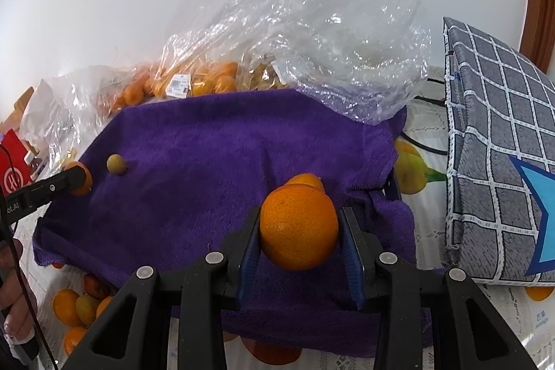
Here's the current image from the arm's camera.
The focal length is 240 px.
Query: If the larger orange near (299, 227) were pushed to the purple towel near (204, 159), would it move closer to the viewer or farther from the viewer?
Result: farther
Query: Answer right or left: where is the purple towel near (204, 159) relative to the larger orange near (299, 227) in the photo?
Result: left
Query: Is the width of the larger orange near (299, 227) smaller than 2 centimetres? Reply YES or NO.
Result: NO
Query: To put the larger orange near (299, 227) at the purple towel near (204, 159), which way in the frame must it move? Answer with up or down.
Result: up
